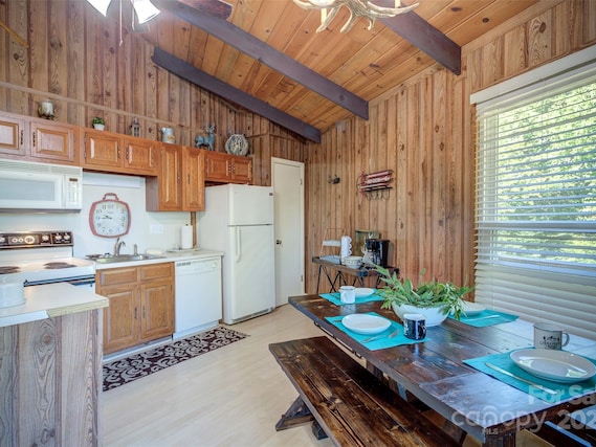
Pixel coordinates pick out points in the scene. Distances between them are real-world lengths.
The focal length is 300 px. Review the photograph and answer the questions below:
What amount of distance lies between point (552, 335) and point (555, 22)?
190cm

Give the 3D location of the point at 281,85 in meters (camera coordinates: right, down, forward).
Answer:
(-0.20, -1.67, 3.67)

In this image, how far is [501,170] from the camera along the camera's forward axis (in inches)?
86.9

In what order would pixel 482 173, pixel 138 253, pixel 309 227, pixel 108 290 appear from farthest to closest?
pixel 309 227 → pixel 138 253 → pixel 108 290 → pixel 482 173

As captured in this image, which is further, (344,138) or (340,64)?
(344,138)

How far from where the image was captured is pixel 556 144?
74.5 inches

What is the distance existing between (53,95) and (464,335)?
397 centimetres

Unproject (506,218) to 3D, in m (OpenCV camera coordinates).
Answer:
(1.50, -0.04, 2.17)

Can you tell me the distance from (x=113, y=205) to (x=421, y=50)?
11.0 ft

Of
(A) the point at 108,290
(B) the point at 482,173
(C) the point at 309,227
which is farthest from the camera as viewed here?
(C) the point at 309,227

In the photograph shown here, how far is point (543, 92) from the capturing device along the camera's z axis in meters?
1.94

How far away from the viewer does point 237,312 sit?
3750mm

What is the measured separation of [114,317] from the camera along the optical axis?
9.35 ft

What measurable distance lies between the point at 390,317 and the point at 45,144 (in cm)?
310

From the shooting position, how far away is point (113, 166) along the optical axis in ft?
10.0

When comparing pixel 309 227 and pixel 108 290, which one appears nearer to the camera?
pixel 108 290

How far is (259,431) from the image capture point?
186 centimetres

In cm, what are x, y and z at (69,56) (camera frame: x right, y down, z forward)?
(-233, -171, 313)

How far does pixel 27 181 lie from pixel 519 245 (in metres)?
3.82

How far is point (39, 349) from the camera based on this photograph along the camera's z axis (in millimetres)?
1331

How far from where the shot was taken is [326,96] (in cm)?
325

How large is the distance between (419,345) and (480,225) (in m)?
1.44

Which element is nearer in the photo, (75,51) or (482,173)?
(482,173)
